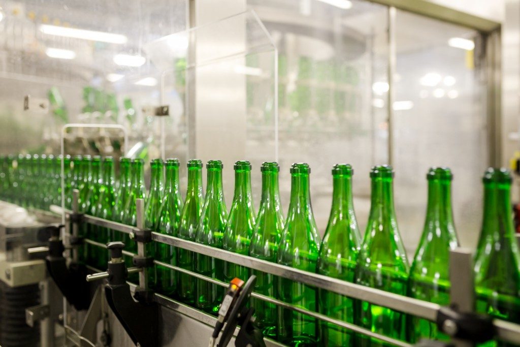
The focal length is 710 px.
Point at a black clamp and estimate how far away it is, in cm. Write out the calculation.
Position in the image: (465, 325)
Edges: (436, 318), (495, 333)
Size in pixels = sqrt((495 - 436)^2 + (333 - 318)^2) = 61 px
Actual size: about 7.4 cm
Depth = focal length * actual size / size in pixels = 710 * 7.4 / 61 = 86.1 cm
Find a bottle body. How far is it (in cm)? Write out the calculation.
Position in the image: (267, 248)
Edges: (264, 335), (269, 162)
Size in pixels = sqrt((269 - 264)^2 + (335 - 162)^2) = 173 px
Actual size: about 29.7 cm
Depth = focal length * actual size / size in pixels = 710 * 29.7 / 173 = 121.9 cm
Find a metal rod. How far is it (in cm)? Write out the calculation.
Position in the image: (140, 244)
Edges: (139, 198), (144, 288)
Size in pixels = sqrt((144 - 139)^2 + (288 - 198)^2) = 90 px
Actual size: about 17.2 cm
Depth = focal length * actual size / size in pixels = 710 * 17.2 / 90 = 135.7 cm
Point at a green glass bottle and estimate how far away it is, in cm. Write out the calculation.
Position in the image: (433, 255)
Edges: (424, 338), (444, 167)
Size in pixels = sqrt((444 - 424)^2 + (338 - 167)^2) = 172 px
Actual size: about 24.0 cm
Depth = focal length * actual size / size in pixels = 710 * 24.0 / 172 = 99.1 cm
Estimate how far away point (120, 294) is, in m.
1.30
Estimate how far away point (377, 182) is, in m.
1.03
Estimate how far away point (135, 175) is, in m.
1.53
